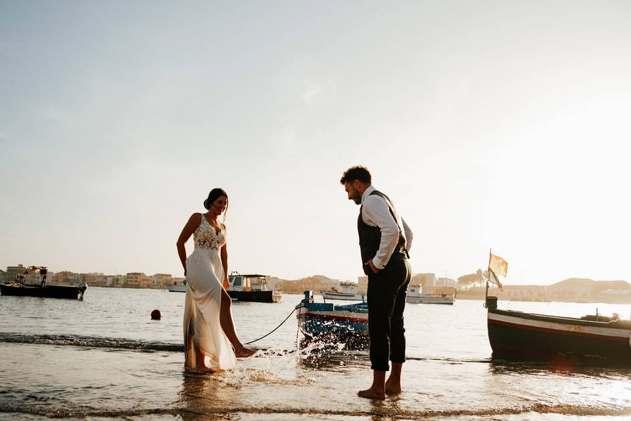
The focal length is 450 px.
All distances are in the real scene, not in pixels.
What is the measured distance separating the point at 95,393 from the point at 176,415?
1.29 m

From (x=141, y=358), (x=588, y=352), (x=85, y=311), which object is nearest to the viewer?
(x=141, y=358)

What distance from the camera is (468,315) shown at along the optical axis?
65688 millimetres

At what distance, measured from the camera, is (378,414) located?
378 cm

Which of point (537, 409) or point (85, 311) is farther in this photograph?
point (85, 311)

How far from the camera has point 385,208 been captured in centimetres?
441

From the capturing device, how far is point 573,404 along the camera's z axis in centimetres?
473

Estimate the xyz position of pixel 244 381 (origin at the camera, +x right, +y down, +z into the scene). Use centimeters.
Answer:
(-82, 198, 518)

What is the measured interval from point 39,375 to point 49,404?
67.6 inches

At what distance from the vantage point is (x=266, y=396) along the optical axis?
14.2 feet

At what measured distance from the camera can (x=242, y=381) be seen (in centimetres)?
516

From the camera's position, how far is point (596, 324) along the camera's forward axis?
10898 millimetres

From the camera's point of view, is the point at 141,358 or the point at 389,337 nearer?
the point at 389,337

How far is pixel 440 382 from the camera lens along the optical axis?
6016mm

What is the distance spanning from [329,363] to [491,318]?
22.5 feet

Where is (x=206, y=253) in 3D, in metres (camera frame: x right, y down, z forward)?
(-1.43, 0.56, 5.81)

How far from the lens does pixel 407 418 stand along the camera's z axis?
3.70 m

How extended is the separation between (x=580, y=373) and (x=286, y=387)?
6306 mm

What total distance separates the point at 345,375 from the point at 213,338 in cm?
190

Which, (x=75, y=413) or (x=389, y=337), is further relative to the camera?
(x=389, y=337)

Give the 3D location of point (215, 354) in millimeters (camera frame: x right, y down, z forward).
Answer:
(-1281, 1844, 5691)

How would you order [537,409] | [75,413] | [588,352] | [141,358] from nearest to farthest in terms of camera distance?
[75,413] < [537,409] < [141,358] < [588,352]

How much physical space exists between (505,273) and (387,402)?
12797 mm
